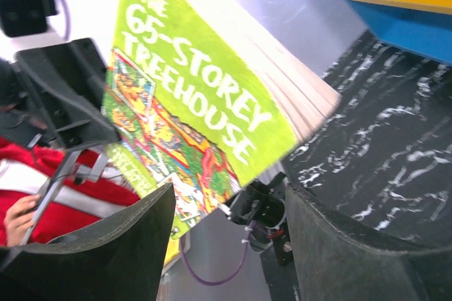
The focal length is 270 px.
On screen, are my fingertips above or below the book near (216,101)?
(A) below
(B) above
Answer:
(A) below
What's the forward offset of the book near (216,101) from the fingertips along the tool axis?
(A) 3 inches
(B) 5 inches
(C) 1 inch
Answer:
(C) 1 inch
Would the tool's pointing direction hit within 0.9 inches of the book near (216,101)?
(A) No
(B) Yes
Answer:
(A) No
